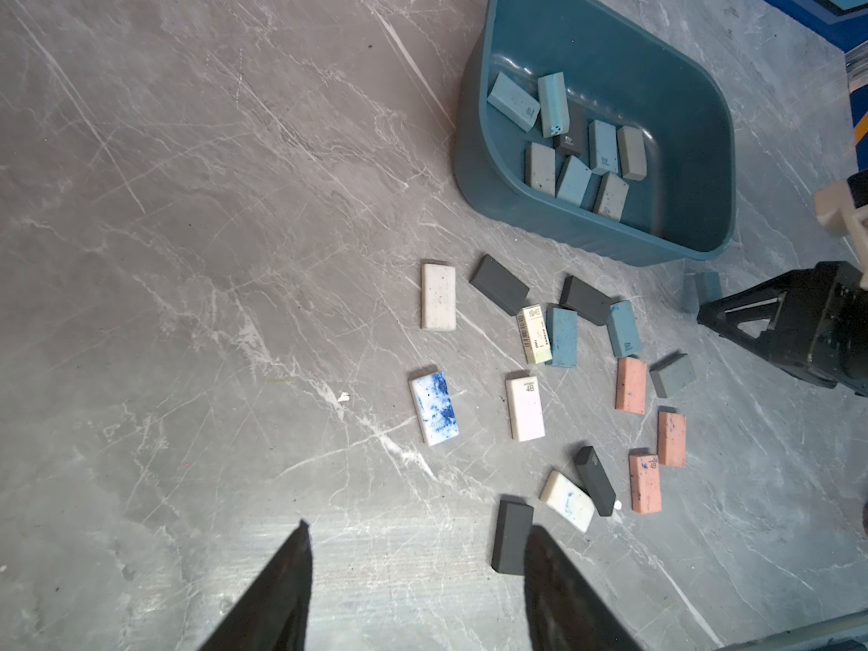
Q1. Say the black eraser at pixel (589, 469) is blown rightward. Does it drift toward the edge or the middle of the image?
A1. The edge

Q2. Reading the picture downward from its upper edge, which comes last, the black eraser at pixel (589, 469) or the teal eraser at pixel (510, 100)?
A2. The black eraser

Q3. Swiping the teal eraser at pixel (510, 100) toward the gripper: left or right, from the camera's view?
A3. Left

